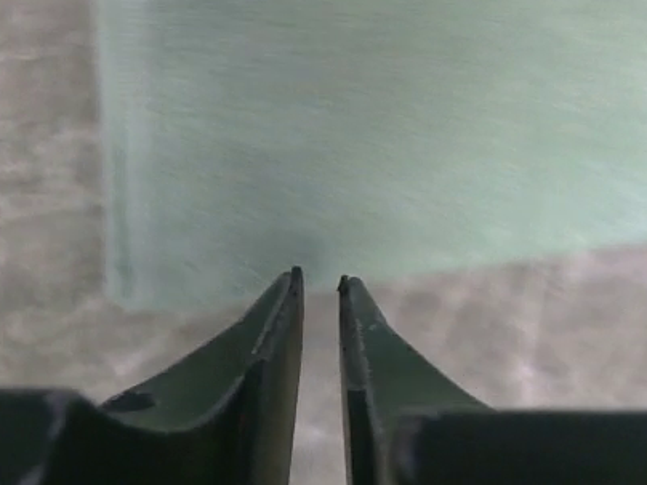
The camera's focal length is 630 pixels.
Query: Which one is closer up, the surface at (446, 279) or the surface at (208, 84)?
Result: The surface at (208, 84)
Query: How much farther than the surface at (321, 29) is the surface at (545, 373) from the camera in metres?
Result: 0.113 m
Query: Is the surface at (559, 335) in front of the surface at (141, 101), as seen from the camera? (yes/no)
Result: No
